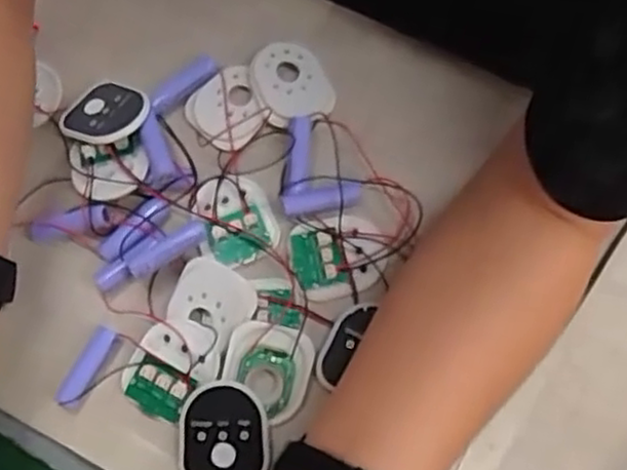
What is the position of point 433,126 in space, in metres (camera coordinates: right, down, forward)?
(0.078, -0.070, 0.475)

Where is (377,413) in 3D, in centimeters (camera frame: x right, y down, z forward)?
(2.8, 8.0, 32.8)

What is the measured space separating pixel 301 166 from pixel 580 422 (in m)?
0.220

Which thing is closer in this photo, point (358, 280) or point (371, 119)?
point (358, 280)

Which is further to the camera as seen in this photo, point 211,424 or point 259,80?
point 259,80

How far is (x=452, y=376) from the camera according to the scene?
33.3cm

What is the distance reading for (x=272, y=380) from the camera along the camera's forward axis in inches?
16.74

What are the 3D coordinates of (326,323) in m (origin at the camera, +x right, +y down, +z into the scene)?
(0.008, 0.052, 0.428)

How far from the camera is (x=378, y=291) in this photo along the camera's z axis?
43.4 centimetres

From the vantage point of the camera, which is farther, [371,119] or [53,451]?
[371,119]

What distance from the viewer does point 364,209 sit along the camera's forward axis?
44.9 centimetres

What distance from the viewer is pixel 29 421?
0.417 meters

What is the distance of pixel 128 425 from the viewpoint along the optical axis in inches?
16.81

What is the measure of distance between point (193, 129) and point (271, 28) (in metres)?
0.097

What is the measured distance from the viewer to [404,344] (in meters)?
0.348

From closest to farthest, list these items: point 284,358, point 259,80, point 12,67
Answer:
point 12,67, point 284,358, point 259,80

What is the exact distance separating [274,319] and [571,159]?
0.185m

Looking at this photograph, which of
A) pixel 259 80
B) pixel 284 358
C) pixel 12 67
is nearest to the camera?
pixel 12 67

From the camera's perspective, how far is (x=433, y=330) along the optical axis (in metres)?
0.347

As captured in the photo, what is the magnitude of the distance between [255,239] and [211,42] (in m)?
0.156

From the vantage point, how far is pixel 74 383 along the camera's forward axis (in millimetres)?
410
